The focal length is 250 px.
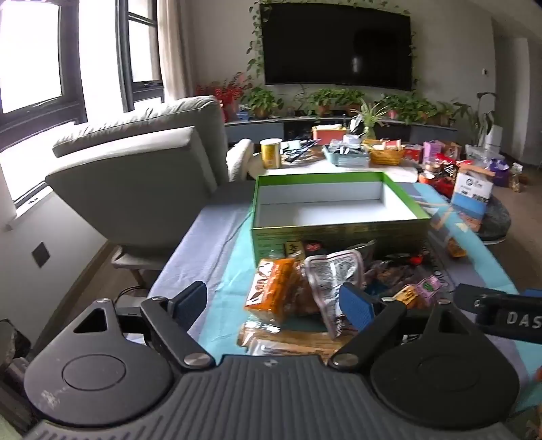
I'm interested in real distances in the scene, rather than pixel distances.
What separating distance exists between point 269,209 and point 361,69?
2444 mm

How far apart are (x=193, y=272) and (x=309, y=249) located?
0.181 meters

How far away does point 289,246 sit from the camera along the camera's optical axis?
0.337 metres

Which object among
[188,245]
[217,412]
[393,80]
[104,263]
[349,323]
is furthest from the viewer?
[393,80]

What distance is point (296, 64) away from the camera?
7.090 ft

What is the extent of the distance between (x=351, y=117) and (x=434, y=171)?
160.4 centimetres

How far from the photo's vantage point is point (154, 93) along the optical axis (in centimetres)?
191.4

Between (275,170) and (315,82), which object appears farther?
(315,82)

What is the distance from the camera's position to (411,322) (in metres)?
0.083

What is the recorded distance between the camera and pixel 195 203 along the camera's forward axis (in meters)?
0.702

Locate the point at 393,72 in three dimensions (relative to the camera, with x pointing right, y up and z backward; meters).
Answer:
(1.310, 1.636, -2.113)

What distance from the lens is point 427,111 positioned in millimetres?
2121

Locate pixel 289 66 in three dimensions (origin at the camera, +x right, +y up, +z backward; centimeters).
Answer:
(18.8, 160.3, -217.5)

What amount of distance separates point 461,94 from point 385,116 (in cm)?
120.3

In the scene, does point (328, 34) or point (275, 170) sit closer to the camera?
point (275, 170)

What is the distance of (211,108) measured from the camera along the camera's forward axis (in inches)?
24.09

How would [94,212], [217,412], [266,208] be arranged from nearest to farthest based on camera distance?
1. [217,412]
2. [266,208]
3. [94,212]

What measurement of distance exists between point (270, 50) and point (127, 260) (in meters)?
2.289

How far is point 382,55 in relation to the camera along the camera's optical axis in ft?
6.603

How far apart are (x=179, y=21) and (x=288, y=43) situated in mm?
1106

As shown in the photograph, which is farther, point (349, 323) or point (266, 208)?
point (266, 208)

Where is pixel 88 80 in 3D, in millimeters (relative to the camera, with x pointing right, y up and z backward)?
(-1168, 937, -1113)

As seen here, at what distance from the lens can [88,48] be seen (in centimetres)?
100.5
